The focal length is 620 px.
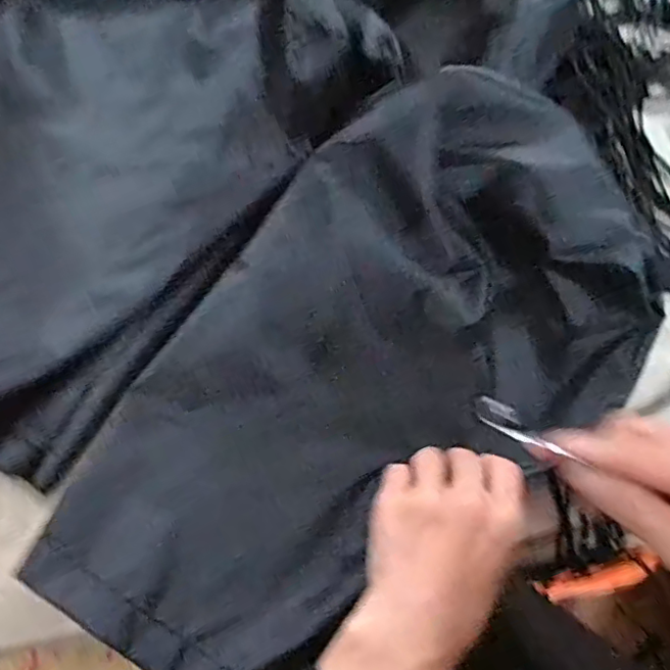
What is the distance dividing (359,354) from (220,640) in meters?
0.200

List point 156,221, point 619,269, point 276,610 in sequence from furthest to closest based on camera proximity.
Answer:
point 156,221 → point 619,269 → point 276,610

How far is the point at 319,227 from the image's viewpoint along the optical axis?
41.8 centimetres

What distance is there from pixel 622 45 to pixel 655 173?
13.3 cm

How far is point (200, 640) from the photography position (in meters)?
0.346

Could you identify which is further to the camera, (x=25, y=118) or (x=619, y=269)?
(x=25, y=118)

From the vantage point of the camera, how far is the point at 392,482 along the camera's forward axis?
350 mm

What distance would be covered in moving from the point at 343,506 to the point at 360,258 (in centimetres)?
16.5

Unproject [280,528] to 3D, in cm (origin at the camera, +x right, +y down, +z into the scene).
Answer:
(-3.5, 12.5, 38.6)

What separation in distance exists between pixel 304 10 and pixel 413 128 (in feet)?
0.476

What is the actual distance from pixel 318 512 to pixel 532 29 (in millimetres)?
366

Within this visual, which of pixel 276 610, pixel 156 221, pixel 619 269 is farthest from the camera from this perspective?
pixel 156 221

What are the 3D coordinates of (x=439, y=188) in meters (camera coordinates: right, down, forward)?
(0.066, -0.092, 0.407)

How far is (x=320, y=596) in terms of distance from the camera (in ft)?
1.218

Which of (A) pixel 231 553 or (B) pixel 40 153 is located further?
(B) pixel 40 153

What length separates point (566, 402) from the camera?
0.415 m

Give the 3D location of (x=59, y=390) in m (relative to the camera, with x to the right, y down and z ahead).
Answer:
(-0.185, 0.038, 0.406)

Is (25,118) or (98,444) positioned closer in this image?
(98,444)

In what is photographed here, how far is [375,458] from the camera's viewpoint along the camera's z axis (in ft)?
1.325

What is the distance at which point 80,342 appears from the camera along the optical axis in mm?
416

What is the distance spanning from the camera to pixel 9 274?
18.16 inches

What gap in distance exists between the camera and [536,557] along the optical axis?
0.440 metres

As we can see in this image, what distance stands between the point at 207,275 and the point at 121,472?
147mm
